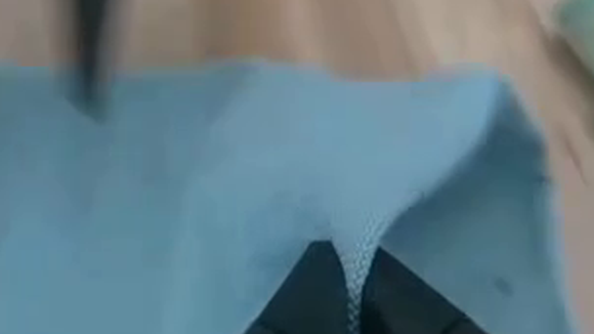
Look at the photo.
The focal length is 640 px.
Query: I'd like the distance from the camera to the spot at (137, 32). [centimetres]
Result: around 24.1 centimetres
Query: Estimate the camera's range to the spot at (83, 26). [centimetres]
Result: around 15.9 centimetres
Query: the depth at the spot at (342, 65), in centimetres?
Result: around 23.3 centimetres
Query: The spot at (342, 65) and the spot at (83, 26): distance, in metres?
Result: around 0.103 metres
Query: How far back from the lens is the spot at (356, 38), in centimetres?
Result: around 24.1 centimetres
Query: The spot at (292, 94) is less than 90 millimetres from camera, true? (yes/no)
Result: no
